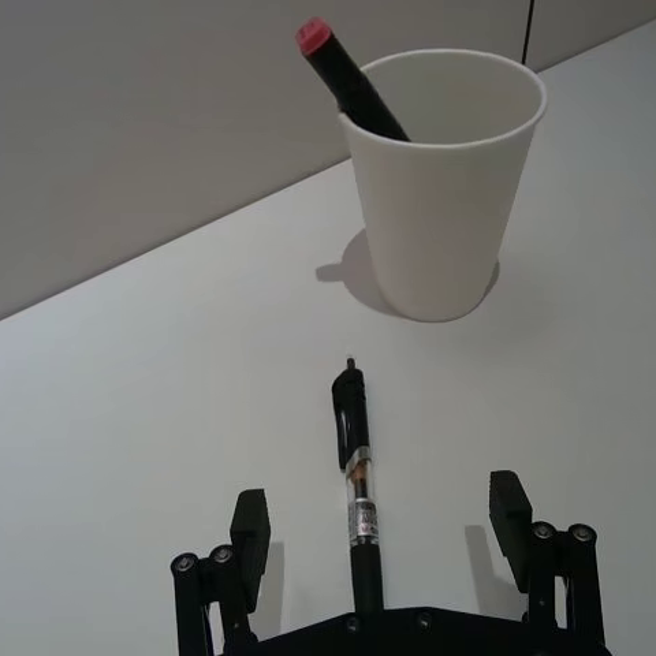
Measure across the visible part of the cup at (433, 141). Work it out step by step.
Actual span ≈ 12.5 cm
Opposite edges: (384, 296), (462, 51)
Span in pixels = sqrt((462 - 384)^2 + (296 - 51)^2) = 257 px
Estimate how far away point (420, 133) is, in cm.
27.4
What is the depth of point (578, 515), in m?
0.221
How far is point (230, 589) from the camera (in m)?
0.146
